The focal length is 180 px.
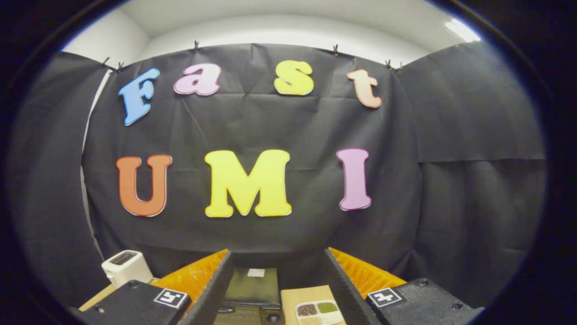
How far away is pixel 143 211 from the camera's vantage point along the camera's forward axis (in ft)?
1.896

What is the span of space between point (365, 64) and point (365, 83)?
0.217 metres

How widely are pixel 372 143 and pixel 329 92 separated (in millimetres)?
348

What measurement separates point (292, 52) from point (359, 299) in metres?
1.096

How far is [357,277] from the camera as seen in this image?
8.7 centimetres

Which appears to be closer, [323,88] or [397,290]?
[397,290]

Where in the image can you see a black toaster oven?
[250, 306]

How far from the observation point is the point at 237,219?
2.194 feet

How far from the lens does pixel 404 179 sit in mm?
805

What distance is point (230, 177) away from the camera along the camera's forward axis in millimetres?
699

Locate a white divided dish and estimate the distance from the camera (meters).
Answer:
(318, 313), 0.387 meters

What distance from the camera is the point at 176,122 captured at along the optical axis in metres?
0.688

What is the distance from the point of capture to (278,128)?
763 mm

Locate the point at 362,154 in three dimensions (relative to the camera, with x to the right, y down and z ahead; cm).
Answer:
(33.8, -5.1, 78.3)

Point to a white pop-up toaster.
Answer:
(126, 267)

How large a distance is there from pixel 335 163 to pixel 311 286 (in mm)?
665

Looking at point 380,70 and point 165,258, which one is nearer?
point 165,258

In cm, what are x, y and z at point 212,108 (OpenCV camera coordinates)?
(-32.9, -28.1, 72.5)

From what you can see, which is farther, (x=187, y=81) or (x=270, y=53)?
(x=270, y=53)

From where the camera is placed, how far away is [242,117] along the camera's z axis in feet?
2.446
